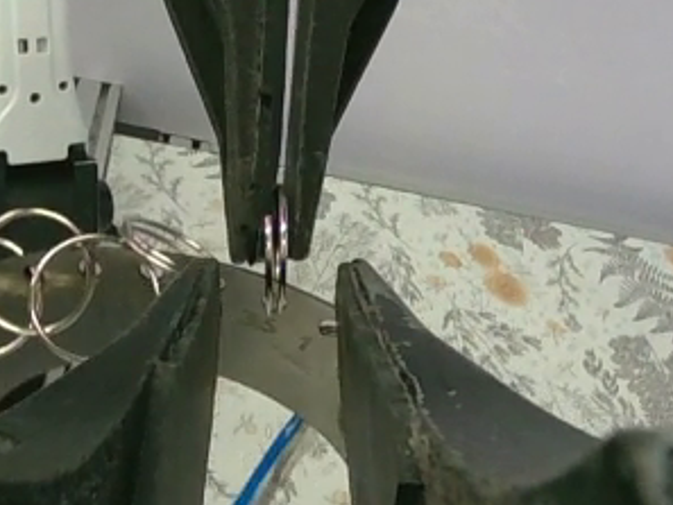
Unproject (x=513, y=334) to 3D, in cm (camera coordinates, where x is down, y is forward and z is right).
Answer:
(6.6, 75.6, 14.6)

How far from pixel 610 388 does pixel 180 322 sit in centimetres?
68.3

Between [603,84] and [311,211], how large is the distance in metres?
0.782

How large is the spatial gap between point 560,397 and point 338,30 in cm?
61.4

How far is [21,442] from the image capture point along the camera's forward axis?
2.99 inches

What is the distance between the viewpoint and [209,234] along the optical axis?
72.7 cm

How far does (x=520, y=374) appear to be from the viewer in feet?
2.359

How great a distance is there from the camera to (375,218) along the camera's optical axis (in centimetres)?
81.3

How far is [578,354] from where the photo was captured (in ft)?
2.505

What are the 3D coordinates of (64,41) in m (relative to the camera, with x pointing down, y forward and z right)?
(-0.119, 0.486, -0.154)

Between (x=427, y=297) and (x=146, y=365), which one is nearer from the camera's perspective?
(x=146, y=365)

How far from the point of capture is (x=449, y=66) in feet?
2.782

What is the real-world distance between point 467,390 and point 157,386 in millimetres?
32

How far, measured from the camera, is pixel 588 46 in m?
0.844

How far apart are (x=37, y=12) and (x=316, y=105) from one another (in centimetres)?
37.1

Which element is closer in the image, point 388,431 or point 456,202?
point 388,431

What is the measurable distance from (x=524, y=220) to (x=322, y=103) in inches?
29.70

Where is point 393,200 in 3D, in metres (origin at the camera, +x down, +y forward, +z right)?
(-0.050, 0.842, 0.052)

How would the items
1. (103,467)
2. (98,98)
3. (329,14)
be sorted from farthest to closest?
(98,98)
(329,14)
(103,467)

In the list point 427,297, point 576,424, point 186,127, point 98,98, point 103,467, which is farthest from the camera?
point 186,127

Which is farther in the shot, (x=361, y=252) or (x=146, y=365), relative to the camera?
(x=361, y=252)

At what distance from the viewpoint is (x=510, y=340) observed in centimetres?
75.1

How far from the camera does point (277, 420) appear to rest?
0.614 m
